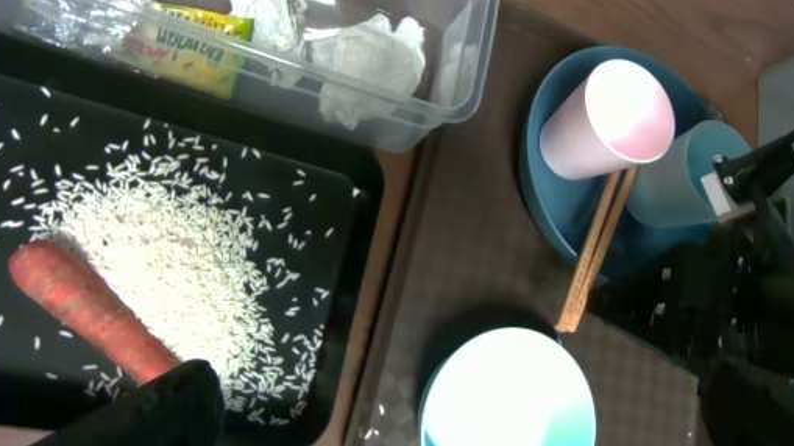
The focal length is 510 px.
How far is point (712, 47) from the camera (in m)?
0.539
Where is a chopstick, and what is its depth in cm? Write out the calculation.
Pixel: (612, 205)
Endpoints: (563, 331), (616, 192)
Size in the image = √((616 − 563)² + (331 − 192)²) = 149 px
Physical size ≈ 11.2 cm
Distance = focal length × physical size ÷ size in the image = 510 × 11.2 ÷ 149 = 38.3 cm
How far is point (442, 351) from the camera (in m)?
0.353
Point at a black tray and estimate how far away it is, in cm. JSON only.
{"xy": [5, 64], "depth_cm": 29.3}
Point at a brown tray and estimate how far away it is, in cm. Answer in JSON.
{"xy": [479, 273], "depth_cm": 37.8}
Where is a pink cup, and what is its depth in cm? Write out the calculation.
Pixel: (607, 131)
Endpoints: (566, 179), (656, 82)
Size in the image = √((656 − 566)² + (179 − 82)²) = 132 px
Physical size ≈ 9.7 cm
Distance = focal length × physical size ÷ size in the image = 510 × 9.7 ÷ 132 = 37.5 cm
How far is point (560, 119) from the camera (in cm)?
37.2
